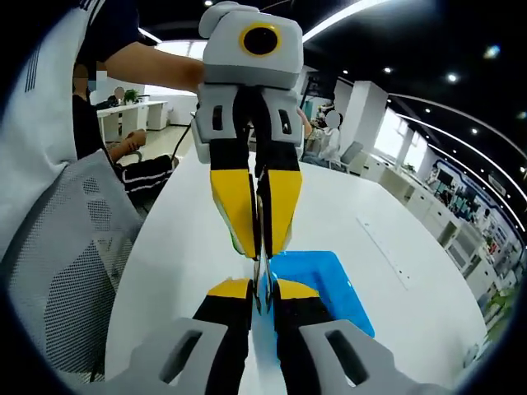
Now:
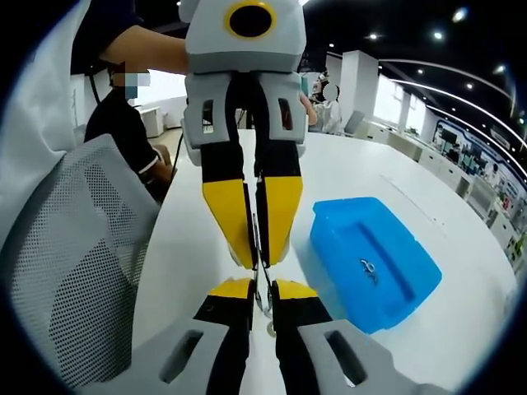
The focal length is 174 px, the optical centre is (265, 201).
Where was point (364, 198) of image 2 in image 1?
[322, 252]
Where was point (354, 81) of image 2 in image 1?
[360, 111]
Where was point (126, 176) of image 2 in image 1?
[115, 189]
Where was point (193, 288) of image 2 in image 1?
[158, 300]
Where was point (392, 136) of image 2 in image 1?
[387, 171]
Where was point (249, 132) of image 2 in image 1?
hidden
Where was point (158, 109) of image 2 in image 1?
[165, 103]
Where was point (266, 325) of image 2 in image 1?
hidden
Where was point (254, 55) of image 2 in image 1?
moved
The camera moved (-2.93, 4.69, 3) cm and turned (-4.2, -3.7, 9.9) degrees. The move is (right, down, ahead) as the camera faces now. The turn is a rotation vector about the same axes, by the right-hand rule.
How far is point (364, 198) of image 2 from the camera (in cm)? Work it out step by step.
In image 1: (322, 252)
Lens distortion: too large to triangulate
Depth ~ 22.9 cm
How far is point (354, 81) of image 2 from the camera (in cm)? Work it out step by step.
In image 1: (360, 111)
Lens distortion: too large to triangulate
Depth ~ 296.2 cm
